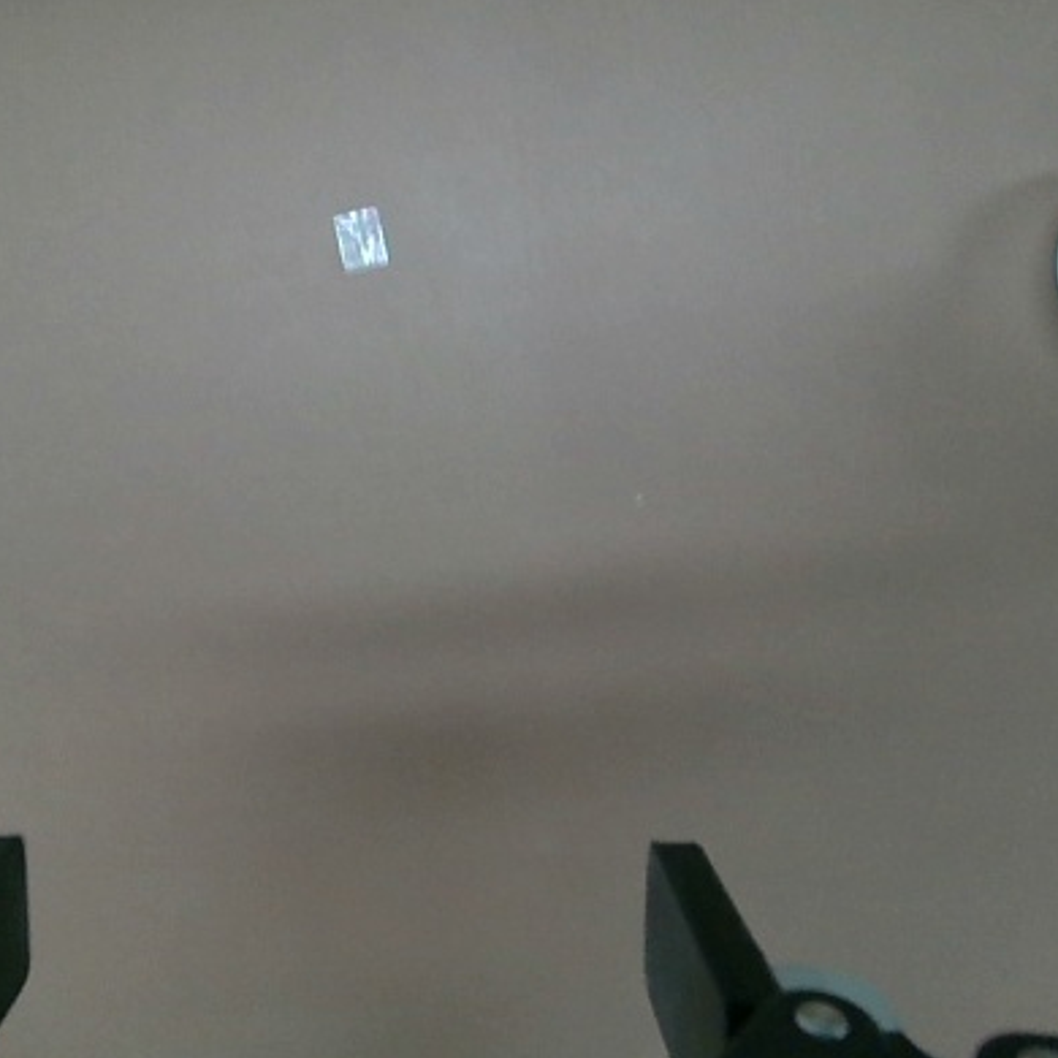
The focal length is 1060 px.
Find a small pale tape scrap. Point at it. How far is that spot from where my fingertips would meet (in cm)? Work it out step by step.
Where the fingertips would meet: at (341, 862), depth: about 16.4 cm
Small pale tape scrap: at (362, 237), depth: about 56.1 cm
Ahead = object depth - fingertip depth = 56.1 - 16.4 = 39.7 cm
Right of the fingertips: about -1.4 cm
Down from the fingertips: about -18.3 cm
Distance = sqrt(ahead^2 + right^2 + down^2) = sqrt(39.7^2 + (-1.4)^2 + (-18.3)^2) = 43.7 cm
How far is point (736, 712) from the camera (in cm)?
57.1
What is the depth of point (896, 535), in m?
0.554
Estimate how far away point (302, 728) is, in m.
0.593
